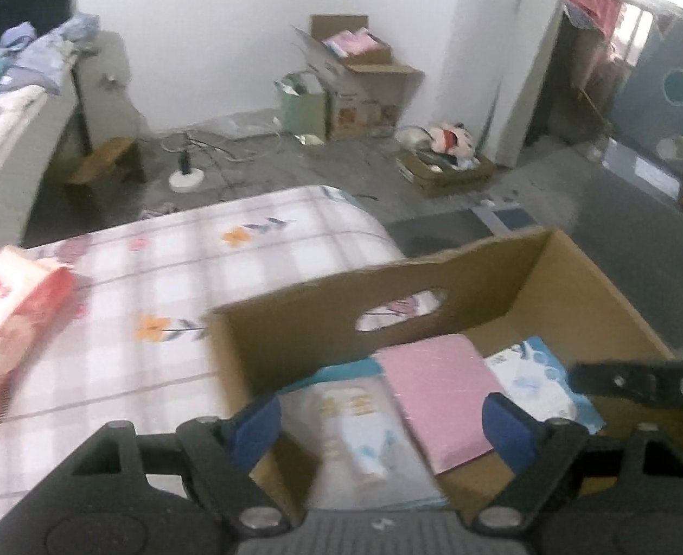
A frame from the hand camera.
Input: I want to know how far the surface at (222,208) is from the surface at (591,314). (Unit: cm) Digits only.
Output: 39.8
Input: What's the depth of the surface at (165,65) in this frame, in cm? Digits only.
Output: 137.3
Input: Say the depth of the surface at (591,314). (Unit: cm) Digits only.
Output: 26.5
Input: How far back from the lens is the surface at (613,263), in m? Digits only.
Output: 0.947
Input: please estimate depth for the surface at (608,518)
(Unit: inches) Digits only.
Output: 1.8
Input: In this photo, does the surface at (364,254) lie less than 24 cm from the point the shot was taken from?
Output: no
